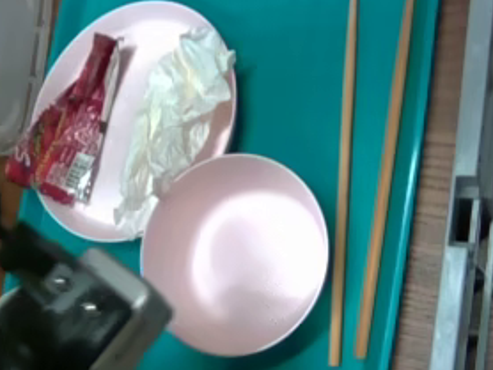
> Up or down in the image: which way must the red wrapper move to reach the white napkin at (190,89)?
up
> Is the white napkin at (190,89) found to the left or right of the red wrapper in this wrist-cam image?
right
